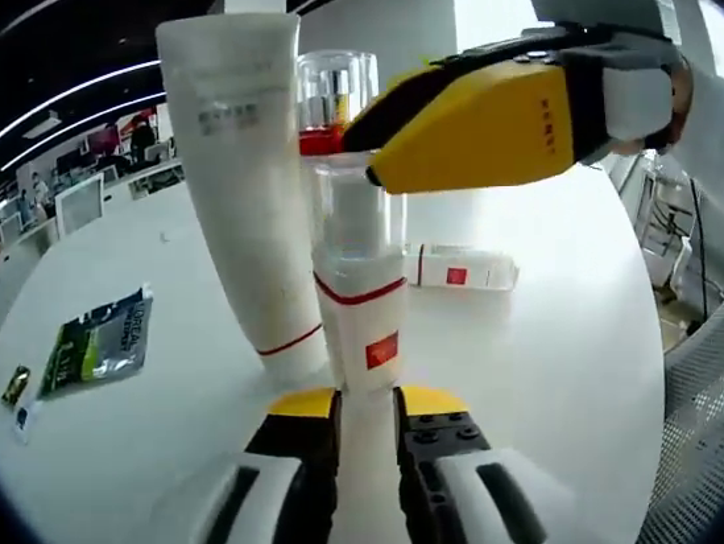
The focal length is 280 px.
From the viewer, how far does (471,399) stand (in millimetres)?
132

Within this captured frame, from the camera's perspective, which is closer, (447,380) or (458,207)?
(447,380)

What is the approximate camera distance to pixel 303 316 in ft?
0.445

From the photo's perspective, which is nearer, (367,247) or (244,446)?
(367,247)

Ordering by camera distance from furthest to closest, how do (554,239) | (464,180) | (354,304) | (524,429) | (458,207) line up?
(458,207)
(554,239)
(524,429)
(354,304)
(464,180)

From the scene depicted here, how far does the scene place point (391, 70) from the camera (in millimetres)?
2241

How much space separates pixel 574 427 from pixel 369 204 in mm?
157

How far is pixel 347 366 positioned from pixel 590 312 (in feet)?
0.680

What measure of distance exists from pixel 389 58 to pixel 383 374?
301.5 centimetres

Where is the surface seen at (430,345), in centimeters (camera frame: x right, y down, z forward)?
(4.4, 4.7, 17.0)

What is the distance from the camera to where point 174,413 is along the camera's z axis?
124 mm

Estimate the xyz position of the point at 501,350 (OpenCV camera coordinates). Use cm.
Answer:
(9.0, 5.2, 15.8)

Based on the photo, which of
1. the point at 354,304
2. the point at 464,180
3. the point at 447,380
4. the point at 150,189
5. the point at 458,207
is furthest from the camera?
the point at 150,189

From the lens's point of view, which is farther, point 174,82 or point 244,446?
point 244,446

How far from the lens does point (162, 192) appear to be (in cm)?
70.9

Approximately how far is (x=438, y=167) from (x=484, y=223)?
305mm

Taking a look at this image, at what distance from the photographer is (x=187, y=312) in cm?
20.7

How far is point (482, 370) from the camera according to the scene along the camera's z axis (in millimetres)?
148

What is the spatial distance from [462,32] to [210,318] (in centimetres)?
275.9

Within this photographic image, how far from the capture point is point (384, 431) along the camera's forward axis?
123 mm

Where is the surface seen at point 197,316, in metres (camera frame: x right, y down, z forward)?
(-0.139, 0.038, 0.203)

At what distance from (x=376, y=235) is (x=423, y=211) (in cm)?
31.0

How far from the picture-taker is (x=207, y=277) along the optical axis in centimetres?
25.2
